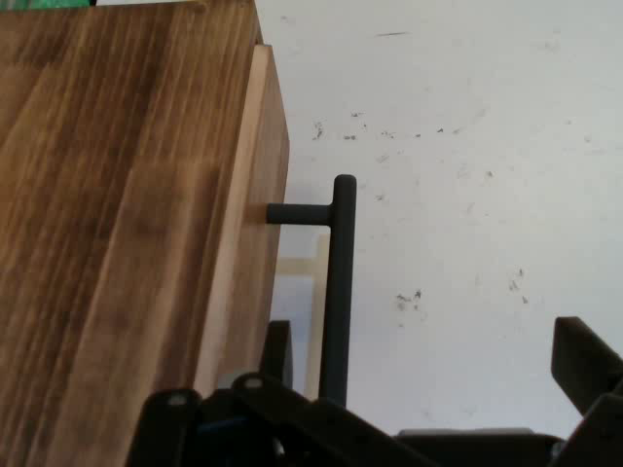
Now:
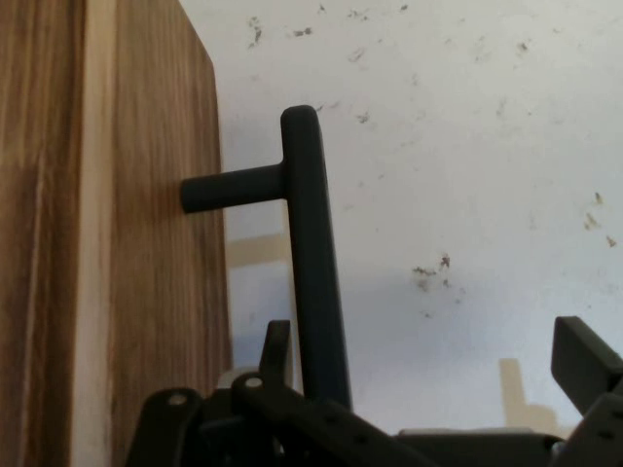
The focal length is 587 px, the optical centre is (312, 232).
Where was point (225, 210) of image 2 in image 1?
[278, 238]
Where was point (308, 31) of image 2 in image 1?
[353, 137]
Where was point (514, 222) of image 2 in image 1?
[466, 278]
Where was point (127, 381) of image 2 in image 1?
[237, 290]
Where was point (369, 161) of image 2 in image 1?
[379, 225]
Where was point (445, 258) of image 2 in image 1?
[418, 292]
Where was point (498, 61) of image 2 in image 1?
[473, 180]
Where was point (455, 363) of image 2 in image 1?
[413, 357]
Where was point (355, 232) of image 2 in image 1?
[363, 266]
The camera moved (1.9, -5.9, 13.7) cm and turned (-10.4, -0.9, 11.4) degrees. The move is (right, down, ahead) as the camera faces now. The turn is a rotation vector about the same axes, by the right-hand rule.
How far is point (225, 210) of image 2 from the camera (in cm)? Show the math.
In image 1: (278, 238)
Lens distortion: small
With the camera's turn undone = (278, 238) rotated by (10.4, 0.9, -11.4) degrees = (278, 137)
Parallax in y = 137 - 210 = -73 px
Pixels from centre = 137 - 232 = -95 px
Depth = (focal length × move down - pixels from centre × move ahead) / parallax = (587 × (-5.9) - (-95) × 13.7) / (-73) = (-3463.3 - (-1301.5)) / (-73) = -2161.8 / (-73) = 29.6 cm
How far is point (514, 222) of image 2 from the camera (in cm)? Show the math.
In image 1: (466, 278)
Lens distortion: small
With the camera's turn undone = (466, 278) rotated by (10.4, 0.9, -11.4) degrees = (472, 139)
Parallax in y = 139 - 222 = -83 px
Pixels from centre = 139 - 232 = -93 px
Depth = (focal length × move down - pixels from centre × move ahead) / parallax = (587 × (-5.9) - (-93) × 13.7) / (-83) = (-3463.3 - (-1274.1)) / (-83) = -2189.2 / (-83) = 26.4 cm
